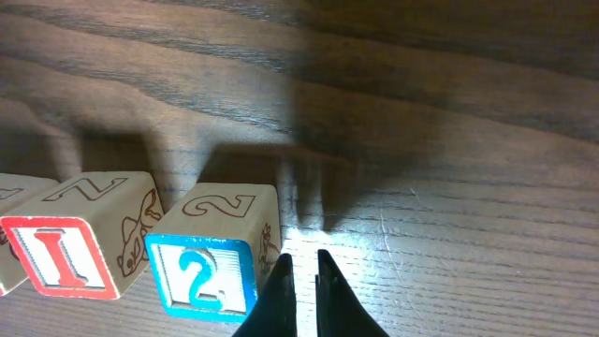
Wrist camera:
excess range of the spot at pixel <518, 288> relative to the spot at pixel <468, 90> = 22 mm.
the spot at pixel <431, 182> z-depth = 93 mm.
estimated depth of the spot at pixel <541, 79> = 77 mm.
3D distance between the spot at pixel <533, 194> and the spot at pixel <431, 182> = 29 mm.
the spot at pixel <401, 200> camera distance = 97 mm.
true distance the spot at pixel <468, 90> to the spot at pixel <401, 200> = 37 mm.
